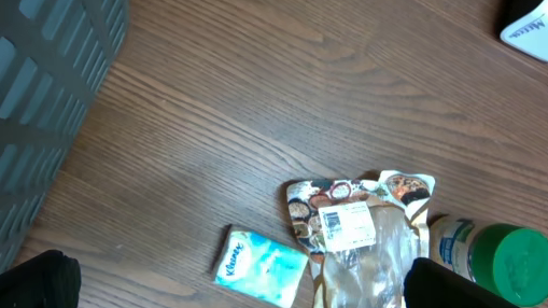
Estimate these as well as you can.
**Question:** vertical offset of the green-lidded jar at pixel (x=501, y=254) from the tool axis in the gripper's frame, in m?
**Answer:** For the arm to point straight at the green-lidded jar at pixel (x=501, y=254), its up/down shift in the tool frame is 0.134 meters down.

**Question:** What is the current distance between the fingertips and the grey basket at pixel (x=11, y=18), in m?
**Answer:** Straight-line range from the fingertips to the grey basket at pixel (x=11, y=18): 0.115 meters.

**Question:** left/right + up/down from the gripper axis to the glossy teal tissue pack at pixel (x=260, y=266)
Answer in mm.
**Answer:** Aligning the claw with the glossy teal tissue pack at pixel (x=260, y=266) in the gripper frame takes 20 millimeters to the right and 158 millimeters down.

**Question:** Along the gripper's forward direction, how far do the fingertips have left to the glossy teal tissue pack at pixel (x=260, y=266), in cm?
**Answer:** In the gripper's forward direction, the gap from the tips to the glossy teal tissue pack at pixel (x=260, y=266) measures 16.1 centimeters.

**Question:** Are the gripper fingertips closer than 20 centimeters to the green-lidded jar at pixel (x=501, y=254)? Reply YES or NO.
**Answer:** NO

